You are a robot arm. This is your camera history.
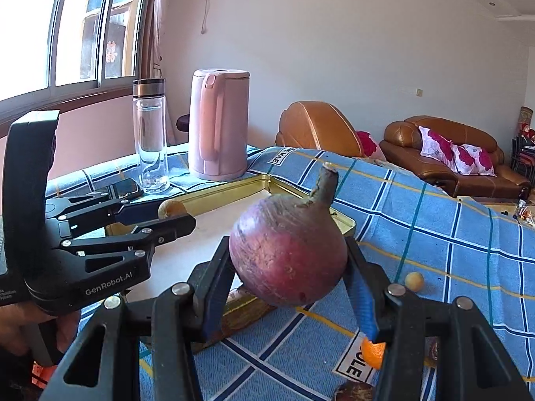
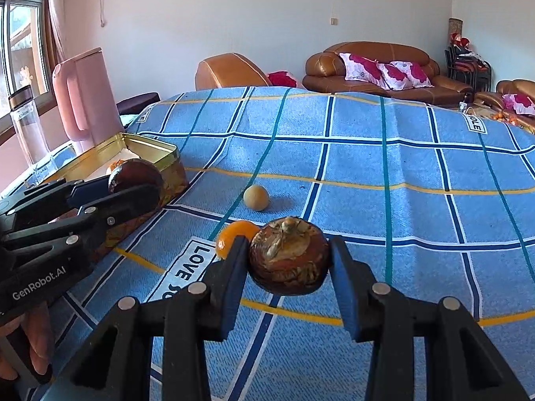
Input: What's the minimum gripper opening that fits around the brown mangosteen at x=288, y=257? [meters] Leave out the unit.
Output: 0.036
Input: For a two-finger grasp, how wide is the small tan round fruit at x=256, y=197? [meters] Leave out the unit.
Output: 0.028
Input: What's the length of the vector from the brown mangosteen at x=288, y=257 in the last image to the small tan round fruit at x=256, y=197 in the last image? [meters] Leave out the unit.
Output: 0.139
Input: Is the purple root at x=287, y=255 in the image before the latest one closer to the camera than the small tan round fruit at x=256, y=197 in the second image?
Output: yes
